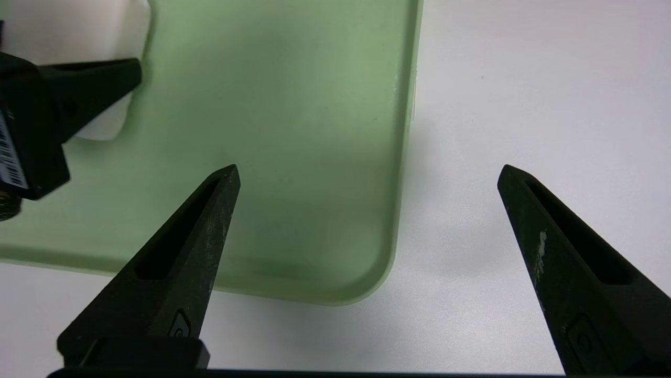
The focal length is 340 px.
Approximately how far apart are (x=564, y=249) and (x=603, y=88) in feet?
0.562

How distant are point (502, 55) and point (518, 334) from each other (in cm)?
16.3

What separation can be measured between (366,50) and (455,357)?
189 mm

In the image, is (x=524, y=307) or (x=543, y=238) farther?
(x=524, y=307)

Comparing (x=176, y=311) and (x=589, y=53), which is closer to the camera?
(x=176, y=311)

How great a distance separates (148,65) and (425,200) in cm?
18.7

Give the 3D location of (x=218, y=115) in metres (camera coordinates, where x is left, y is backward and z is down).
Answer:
(0.072, -0.205, -0.046)

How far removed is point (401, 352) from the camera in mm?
201

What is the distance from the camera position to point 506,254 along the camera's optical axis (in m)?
0.198

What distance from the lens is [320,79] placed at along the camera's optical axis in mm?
201

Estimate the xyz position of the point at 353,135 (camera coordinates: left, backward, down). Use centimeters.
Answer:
(-0.9, -20.1, -3.3)

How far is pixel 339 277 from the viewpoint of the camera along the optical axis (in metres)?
0.202

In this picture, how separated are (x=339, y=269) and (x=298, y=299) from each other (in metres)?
0.030

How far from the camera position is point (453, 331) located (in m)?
0.200

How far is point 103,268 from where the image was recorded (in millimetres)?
208

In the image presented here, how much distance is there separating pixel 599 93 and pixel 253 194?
21.0cm

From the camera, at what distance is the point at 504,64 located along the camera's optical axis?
19.8 cm

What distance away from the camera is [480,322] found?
0.199 m

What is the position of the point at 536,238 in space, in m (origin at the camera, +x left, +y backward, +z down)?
(-0.053, -0.091, 0.013)

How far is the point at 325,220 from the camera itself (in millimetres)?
202
